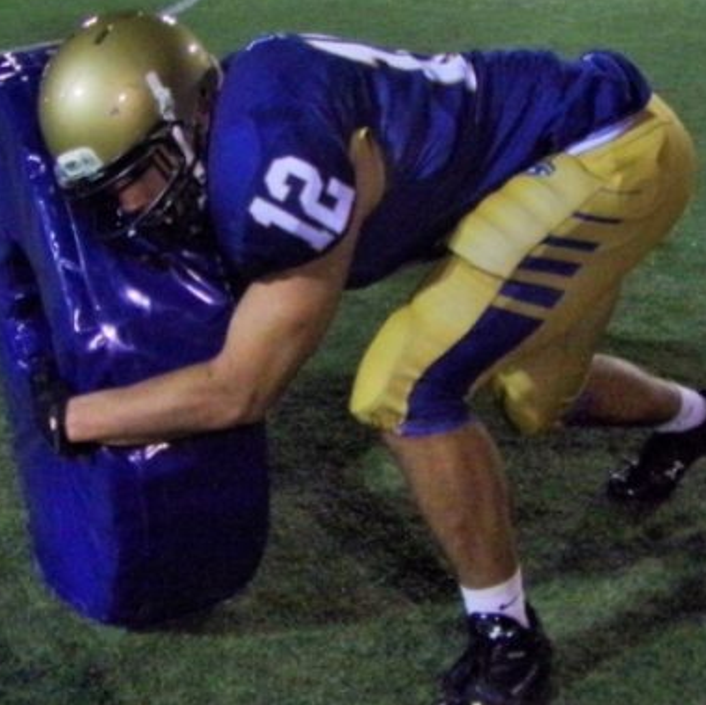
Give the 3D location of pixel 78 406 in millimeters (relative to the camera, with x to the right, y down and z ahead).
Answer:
(-447, 88, 2604)

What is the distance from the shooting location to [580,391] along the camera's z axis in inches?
120

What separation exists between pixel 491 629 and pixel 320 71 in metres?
0.99

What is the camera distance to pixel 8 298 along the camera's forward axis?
120 inches

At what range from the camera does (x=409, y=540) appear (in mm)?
3313

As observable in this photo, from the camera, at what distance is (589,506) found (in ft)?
11.3

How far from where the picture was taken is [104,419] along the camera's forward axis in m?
2.57

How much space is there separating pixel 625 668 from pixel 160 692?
820 mm

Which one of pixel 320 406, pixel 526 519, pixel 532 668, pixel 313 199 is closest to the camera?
pixel 313 199

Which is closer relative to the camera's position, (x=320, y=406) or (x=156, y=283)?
(x=156, y=283)

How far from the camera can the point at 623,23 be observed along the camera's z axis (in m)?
9.44

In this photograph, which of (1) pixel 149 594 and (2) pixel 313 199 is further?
(1) pixel 149 594

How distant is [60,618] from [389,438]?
0.78 m

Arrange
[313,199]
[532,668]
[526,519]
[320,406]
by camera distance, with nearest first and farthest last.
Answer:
[313,199] < [532,668] < [526,519] < [320,406]

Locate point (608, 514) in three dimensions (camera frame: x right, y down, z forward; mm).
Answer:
(543, 343, 3420)

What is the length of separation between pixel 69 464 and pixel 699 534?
4.38ft

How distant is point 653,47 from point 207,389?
664 centimetres

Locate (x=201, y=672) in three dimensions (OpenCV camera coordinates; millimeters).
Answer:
(-269, 567, 2846)

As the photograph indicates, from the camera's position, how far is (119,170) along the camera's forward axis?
247 centimetres

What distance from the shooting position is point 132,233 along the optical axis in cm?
261

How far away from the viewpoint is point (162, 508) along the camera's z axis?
2.74 meters

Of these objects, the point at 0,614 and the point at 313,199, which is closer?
the point at 313,199

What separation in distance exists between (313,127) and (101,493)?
778 millimetres
